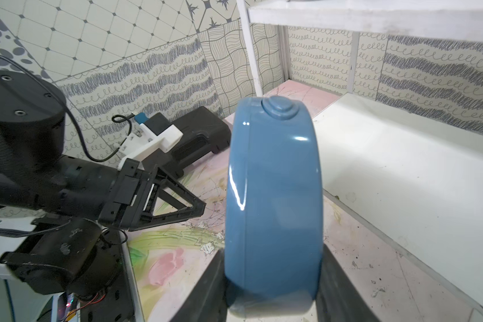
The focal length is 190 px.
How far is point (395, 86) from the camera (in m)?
0.551
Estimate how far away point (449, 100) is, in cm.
47.1
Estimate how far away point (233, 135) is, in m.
0.088
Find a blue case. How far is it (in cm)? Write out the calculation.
Location: (274, 200)
Edge pixels: (226, 206), (322, 206)
Span in pixels = 322 - 226 = 96 px
Physical span ≈ 3.9 cm
Distance from the camera = focal length × physical span / span in pixels = 190 × 3.9 / 96 = 7.7 cm
